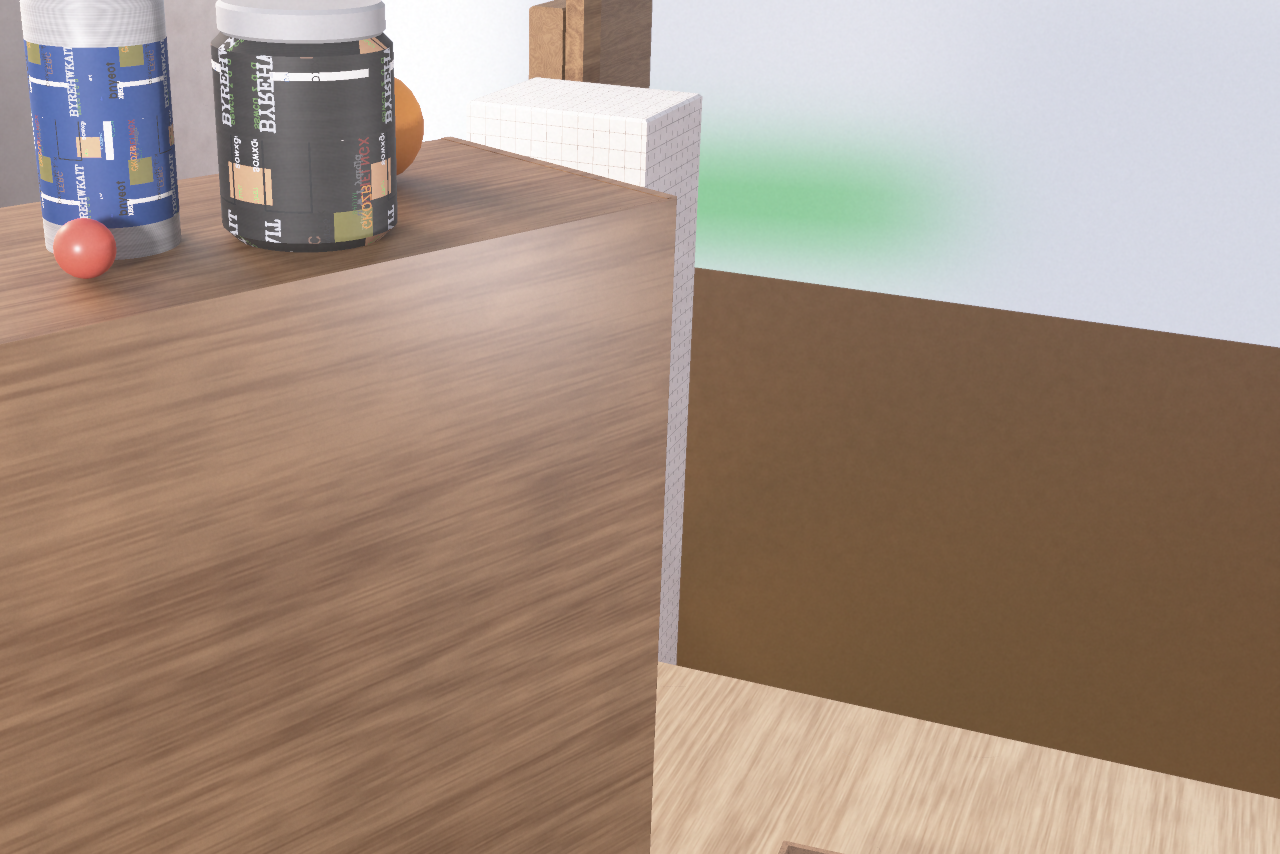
1. From this vantage point, how far off is the jar @ (305, 123)? Report lengths in mm. Roughly is fine.
749
2. Find which of the ball @ (84, 248) and the point at (195, 185) lies farther from the camera.
point at (195, 185)
3. From where this photo was taken, how far away is the point at (1027, 789)? Report lengths in mm. Roughly is fine.
1469
